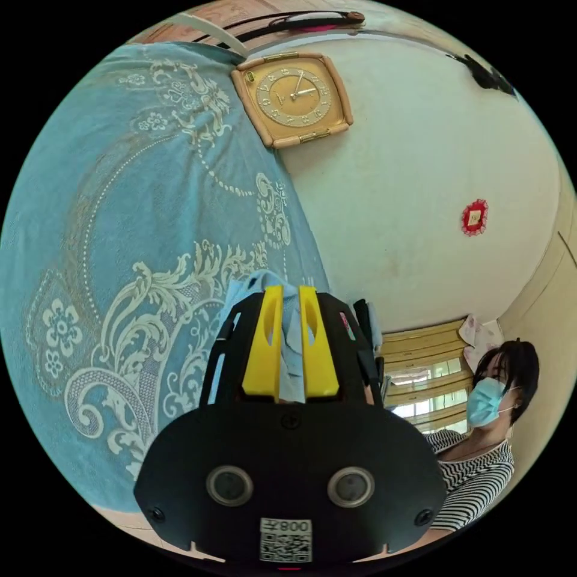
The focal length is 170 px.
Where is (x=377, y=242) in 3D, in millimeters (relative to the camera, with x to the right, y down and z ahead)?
(564, -317, 965)

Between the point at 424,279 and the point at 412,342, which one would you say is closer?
the point at 424,279

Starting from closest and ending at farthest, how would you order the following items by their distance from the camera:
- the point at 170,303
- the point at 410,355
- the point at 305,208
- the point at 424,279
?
the point at 170,303, the point at 305,208, the point at 424,279, the point at 410,355

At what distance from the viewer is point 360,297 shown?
1.444m

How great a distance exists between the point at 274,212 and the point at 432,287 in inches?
60.48

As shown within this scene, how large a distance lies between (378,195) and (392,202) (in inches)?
3.82

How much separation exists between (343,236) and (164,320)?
1010 millimetres

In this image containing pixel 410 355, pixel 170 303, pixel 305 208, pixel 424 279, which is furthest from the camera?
pixel 410 355

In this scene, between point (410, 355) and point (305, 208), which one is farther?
point (410, 355)

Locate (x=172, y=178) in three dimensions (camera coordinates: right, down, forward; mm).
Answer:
(-163, -157, 167)

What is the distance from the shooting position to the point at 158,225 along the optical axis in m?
0.156

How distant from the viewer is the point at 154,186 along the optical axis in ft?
0.471

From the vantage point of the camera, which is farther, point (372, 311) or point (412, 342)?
point (412, 342)

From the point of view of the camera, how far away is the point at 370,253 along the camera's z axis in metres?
1.045

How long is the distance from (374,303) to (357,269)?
1.737 feet

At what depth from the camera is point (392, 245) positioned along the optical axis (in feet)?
3.163

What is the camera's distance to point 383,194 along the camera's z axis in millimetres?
717

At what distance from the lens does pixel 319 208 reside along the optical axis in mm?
839

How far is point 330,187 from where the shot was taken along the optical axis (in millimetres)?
738

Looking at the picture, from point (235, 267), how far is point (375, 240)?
967mm

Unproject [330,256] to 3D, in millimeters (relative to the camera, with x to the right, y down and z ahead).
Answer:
(281, -239, 1110)

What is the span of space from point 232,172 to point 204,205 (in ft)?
0.486

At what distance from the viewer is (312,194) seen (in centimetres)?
78.1
